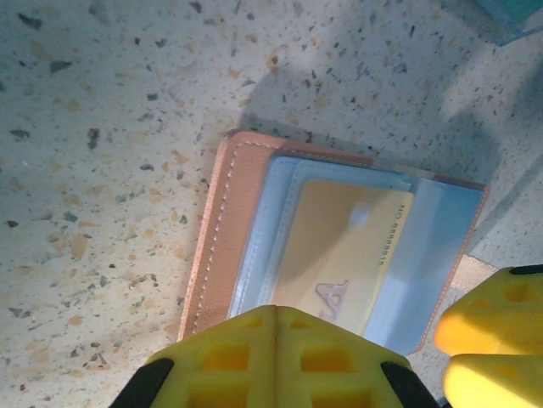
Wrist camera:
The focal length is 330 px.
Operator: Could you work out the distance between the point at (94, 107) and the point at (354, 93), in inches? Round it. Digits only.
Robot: 3
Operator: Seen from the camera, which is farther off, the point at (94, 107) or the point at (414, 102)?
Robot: point at (414, 102)
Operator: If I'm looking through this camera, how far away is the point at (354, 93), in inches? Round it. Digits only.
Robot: 4
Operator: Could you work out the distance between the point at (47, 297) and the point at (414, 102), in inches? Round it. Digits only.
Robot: 5
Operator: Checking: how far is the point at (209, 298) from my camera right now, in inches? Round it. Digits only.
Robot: 4
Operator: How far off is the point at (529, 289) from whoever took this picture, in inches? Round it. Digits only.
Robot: 4
